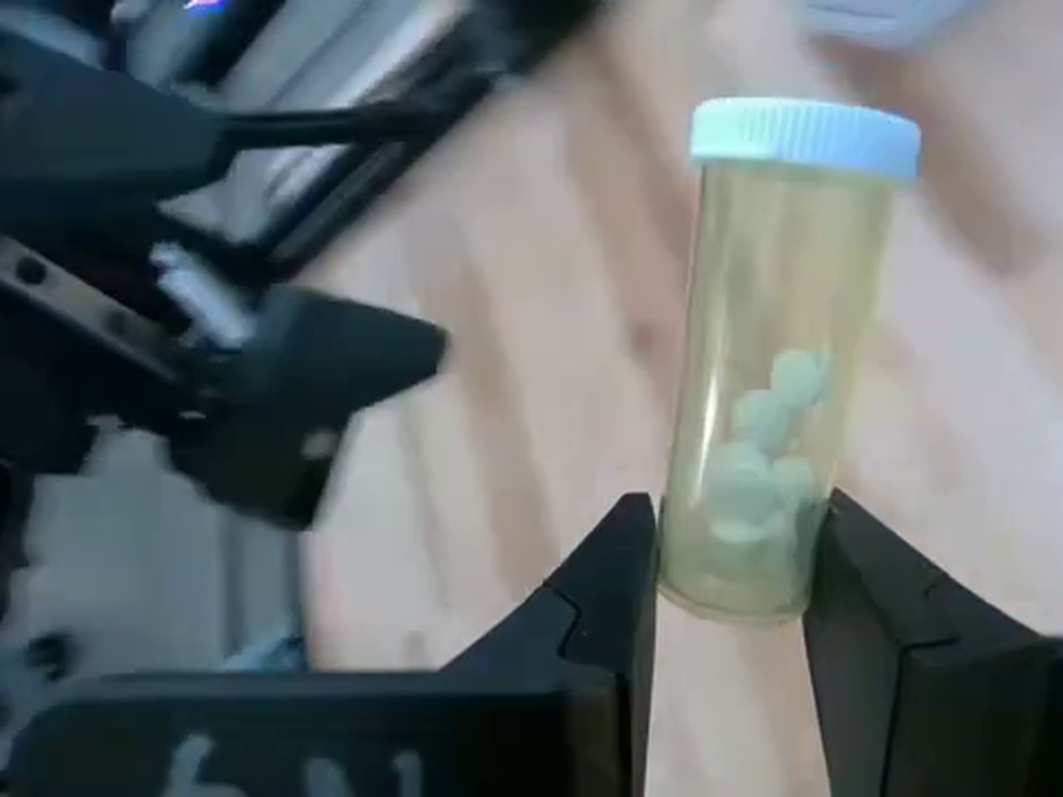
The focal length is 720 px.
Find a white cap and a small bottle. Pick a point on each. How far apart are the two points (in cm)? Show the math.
White cap: pixel (747, 129), depth ≈ 8.1 cm
Small bottle: pixel (805, 162), depth ≈ 8.0 cm
Gap in the image plane ≈ 0.7 cm
Depth gap = 8.1 - 8.0 = 0.1 cm
Total distance = sqrt(gap in the image plane^2 + depth gap^2) = sqrt(0.7^2 + 0.1^2) = 0.7 cm
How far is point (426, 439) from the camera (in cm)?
52.9
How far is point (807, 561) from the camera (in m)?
0.09
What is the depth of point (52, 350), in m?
0.16
